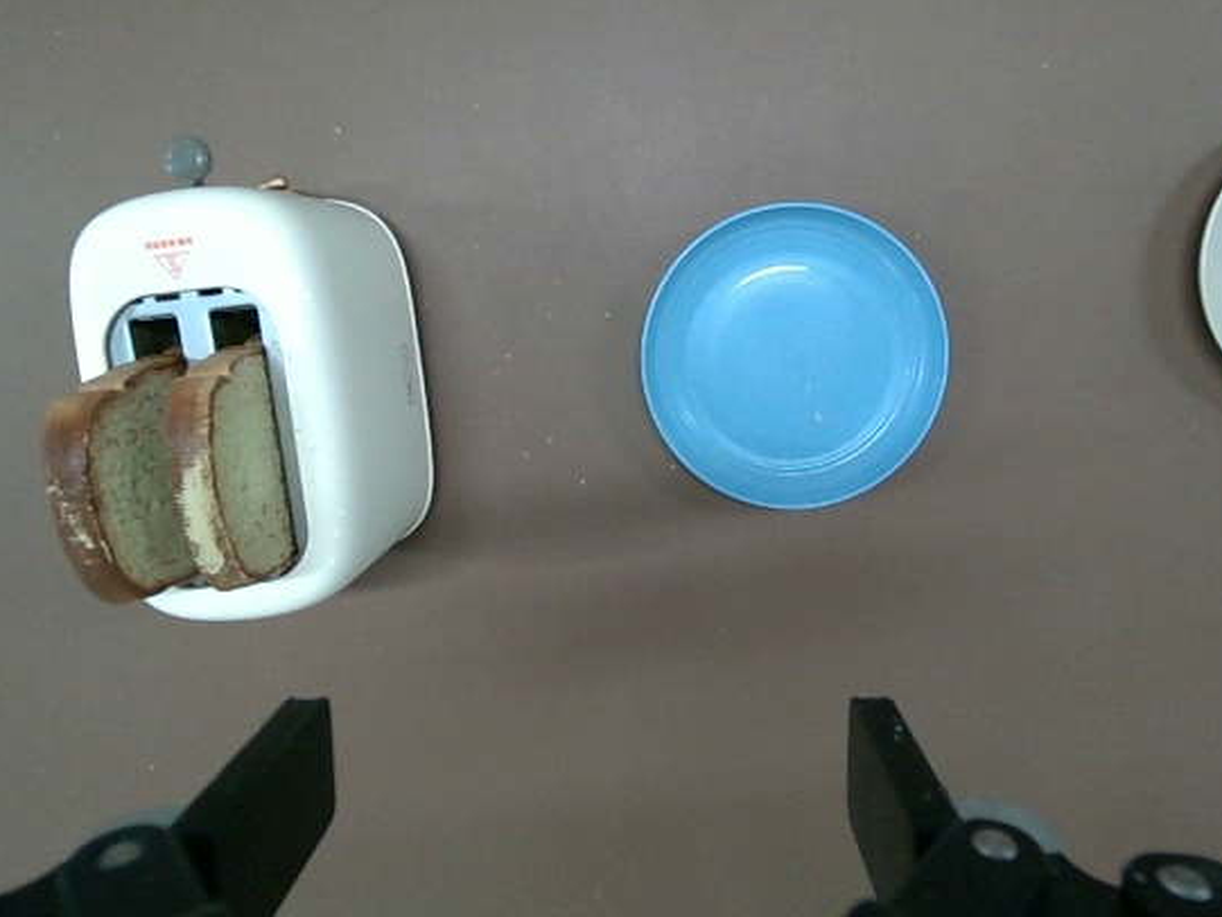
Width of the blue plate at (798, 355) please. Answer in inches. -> 7.9 in
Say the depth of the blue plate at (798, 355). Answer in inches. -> 22.9 in
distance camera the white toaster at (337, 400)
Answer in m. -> 0.448 m
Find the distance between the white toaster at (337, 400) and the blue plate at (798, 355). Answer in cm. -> 29.2 cm
